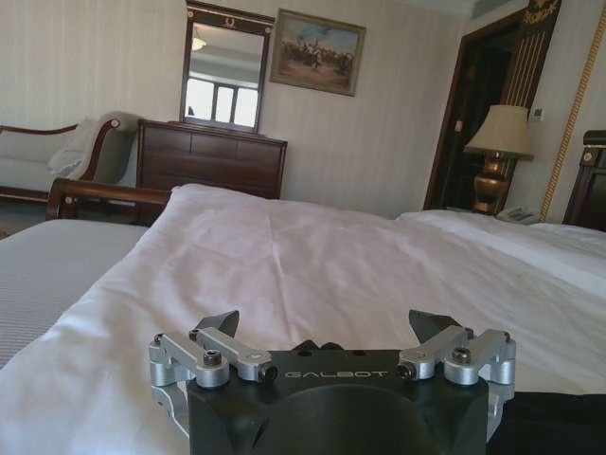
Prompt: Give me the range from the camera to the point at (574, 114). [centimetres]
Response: 222.2 cm

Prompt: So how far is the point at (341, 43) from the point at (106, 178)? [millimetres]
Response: 2334 mm

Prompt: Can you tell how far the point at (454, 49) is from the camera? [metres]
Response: 3.565 m

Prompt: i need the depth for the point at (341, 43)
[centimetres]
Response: 337.2 cm

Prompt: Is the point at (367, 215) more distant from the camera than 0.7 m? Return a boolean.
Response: true

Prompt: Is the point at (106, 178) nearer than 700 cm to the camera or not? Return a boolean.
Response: true

